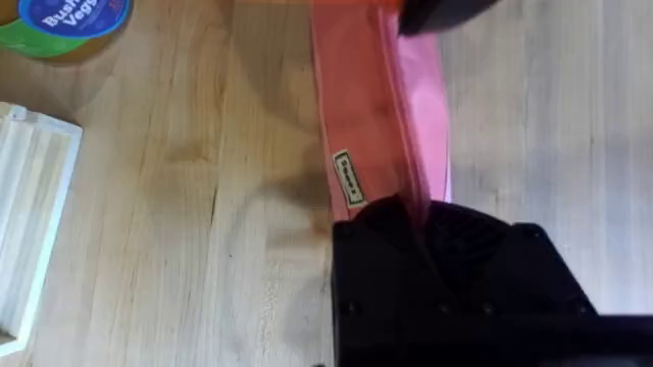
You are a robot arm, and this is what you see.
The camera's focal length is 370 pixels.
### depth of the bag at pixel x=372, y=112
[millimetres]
202 mm.

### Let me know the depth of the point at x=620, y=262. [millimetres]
248 mm.

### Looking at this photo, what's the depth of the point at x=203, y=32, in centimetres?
31.5 cm.

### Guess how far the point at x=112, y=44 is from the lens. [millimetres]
324 mm.

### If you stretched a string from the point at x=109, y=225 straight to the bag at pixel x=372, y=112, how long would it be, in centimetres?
23.2 cm.

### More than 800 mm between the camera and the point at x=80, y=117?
No.

